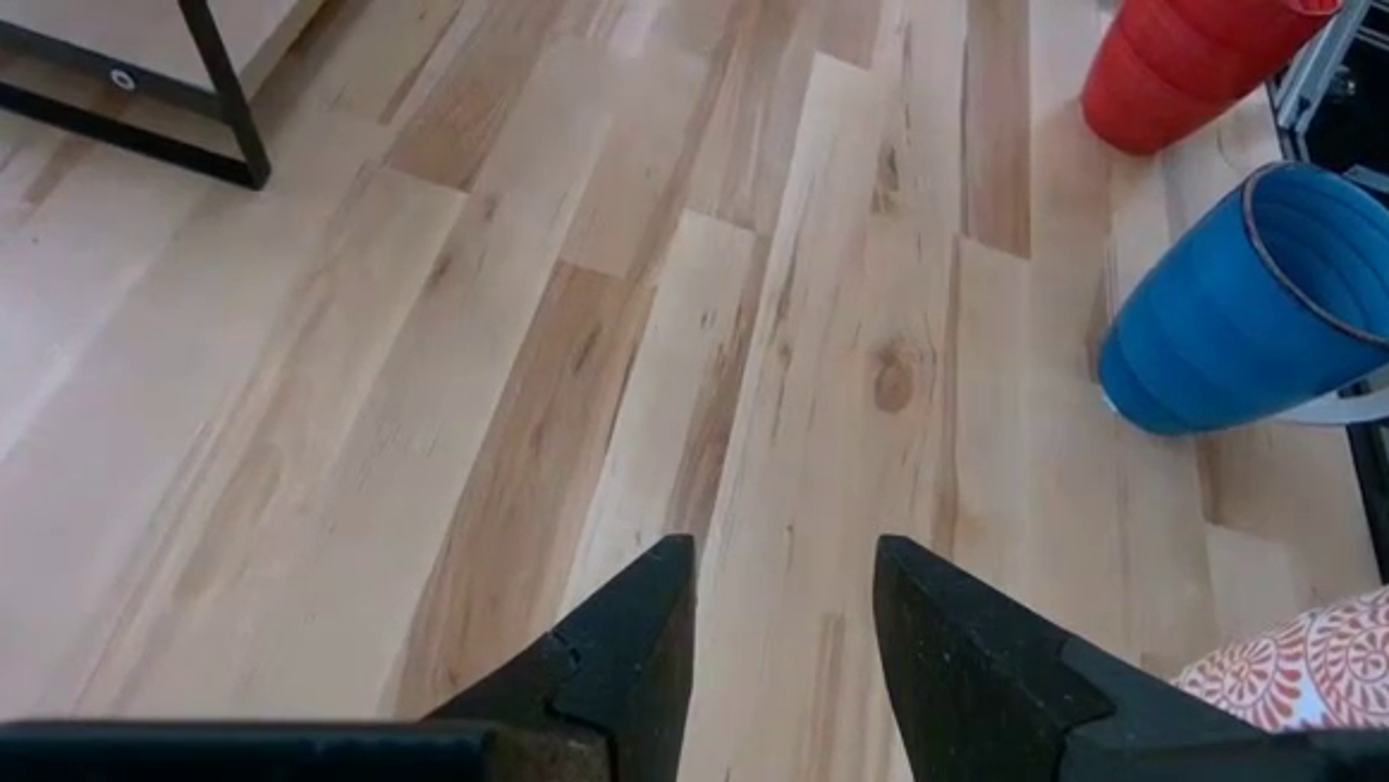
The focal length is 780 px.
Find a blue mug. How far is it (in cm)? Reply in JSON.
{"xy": [1289, 300], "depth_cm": 27.3}
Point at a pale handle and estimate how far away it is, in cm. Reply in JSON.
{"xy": [1366, 407], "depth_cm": 33.4}
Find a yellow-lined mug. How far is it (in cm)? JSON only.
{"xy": [1371, 661], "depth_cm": 21.2}
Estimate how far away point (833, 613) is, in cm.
28.5
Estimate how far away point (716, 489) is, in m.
0.30
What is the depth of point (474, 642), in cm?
25.0
